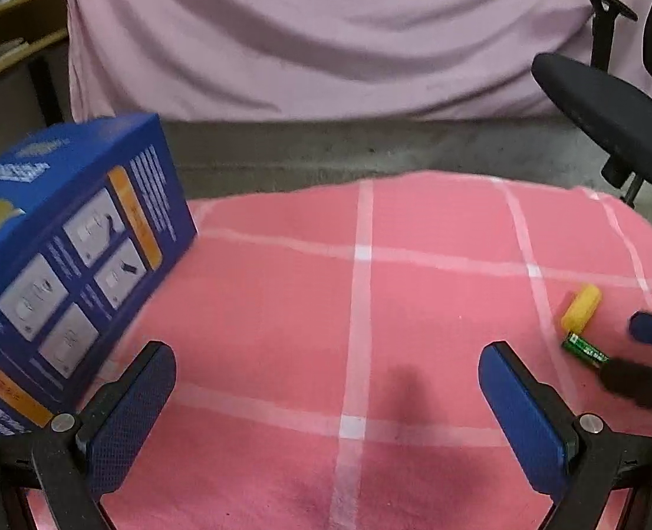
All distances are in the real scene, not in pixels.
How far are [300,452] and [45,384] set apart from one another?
0.326 ft

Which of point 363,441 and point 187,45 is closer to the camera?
point 363,441

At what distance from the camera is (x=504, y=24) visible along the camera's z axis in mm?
677

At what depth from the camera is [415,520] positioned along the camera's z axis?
0.324ft

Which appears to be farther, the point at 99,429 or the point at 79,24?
the point at 79,24

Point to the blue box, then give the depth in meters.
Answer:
[21, 293], 0.089 meters

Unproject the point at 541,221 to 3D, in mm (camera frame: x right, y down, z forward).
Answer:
(151, -28, 220)

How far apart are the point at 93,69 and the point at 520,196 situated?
1.01 meters

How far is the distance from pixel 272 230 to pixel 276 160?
94.6 cm

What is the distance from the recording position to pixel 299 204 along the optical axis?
0.23m

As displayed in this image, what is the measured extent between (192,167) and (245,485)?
1145 millimetres

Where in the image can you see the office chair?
(636, 124)

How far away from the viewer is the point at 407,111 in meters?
0.85

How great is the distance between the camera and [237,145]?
1.05 m

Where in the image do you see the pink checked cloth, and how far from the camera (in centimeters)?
[369,316], 16.5 centimeters

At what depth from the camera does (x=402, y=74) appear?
0.80 meters

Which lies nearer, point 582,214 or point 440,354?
point 440,354

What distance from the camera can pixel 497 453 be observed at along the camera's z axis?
116 mm

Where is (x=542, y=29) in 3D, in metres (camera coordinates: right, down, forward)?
(0.563, -0.594, 0.657)

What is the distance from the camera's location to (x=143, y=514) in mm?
93
